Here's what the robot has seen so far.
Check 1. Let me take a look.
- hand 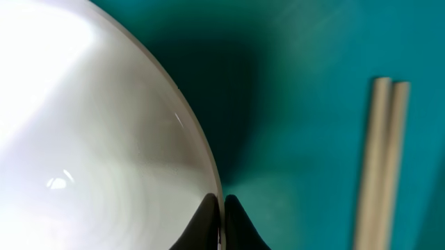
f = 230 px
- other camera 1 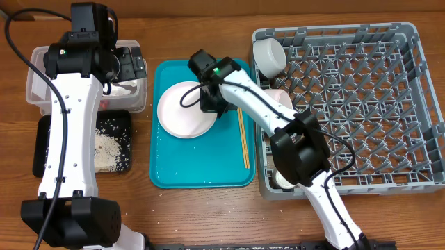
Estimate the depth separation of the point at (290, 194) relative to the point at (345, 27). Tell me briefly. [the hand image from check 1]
The gap is 22mm.
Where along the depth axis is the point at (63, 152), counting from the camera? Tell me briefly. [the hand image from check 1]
I'd say 103mm.
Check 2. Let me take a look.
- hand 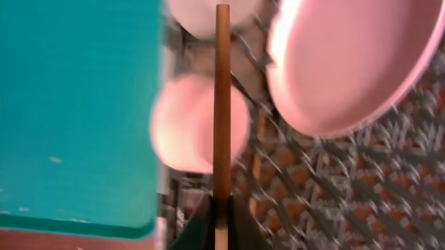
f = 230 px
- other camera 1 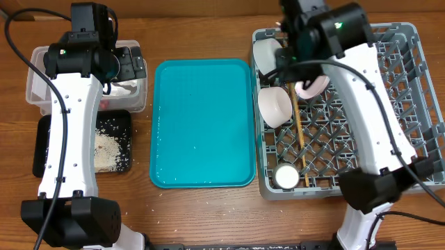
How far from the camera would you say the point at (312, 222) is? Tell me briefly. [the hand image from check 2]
I'd estimate 350mm.
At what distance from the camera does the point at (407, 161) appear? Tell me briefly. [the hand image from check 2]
About 329mm from the camera.
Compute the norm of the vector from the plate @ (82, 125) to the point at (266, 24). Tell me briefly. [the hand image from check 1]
88mm or so.
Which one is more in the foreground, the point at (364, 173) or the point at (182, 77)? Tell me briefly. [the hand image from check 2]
Closer: the point at (182, 77)
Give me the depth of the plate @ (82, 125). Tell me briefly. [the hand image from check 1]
Estimated at 99mm.
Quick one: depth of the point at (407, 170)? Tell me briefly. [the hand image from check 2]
The depth is 331mm.
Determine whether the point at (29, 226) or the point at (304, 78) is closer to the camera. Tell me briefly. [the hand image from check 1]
I'd say the point at (304, 78).
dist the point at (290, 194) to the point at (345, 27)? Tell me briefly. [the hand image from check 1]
Somewhere around 74mm.
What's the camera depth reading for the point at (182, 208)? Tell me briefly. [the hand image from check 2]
I'd estimate 353mm.
